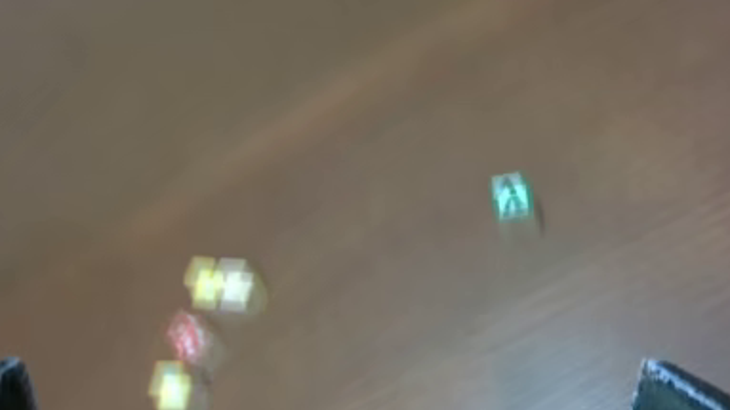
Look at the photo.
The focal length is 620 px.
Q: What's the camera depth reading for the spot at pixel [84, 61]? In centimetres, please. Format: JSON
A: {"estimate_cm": 61.9}
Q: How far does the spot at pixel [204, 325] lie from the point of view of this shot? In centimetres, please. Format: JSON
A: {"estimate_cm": 60.0}
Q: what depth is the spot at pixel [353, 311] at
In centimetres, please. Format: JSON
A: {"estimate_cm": 54.1}
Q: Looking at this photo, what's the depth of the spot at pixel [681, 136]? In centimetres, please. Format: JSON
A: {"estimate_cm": 50.6}
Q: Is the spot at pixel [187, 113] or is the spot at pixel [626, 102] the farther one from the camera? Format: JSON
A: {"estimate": "spot at pixel [187, 113]"}
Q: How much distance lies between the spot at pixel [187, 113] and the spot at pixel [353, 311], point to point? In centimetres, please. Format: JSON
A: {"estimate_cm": 32.0}
